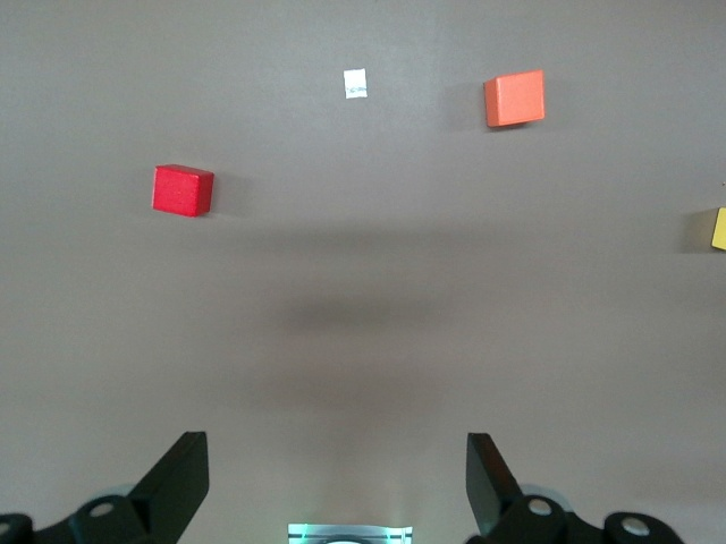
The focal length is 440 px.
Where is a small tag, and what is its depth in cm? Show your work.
Position in the image: (354, 85)
Edges: (354, 69), (356, 97)
Apparent size = sqrt((356 - 354)^2 + (97 - 69)^2) = 28 px
True size: about 3.1 cm
Depth = focal length * true size / apparent size = 440 * 3.1 / 28 = 48.7 cm
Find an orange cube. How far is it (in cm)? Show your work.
Position in the image: (513, 99)
Edges: (484, 104), (544, 94)
Apparent size = sqrt((544 - 484)^2 + (104 - 94)^2) = 61 px
True size: about 6.3 cm
Depth = focal length * true size / apparent size = 440 * 6.3 / 61 = 45.4 cm
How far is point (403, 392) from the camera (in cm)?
62.0
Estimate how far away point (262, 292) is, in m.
0.58
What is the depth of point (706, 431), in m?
0.64
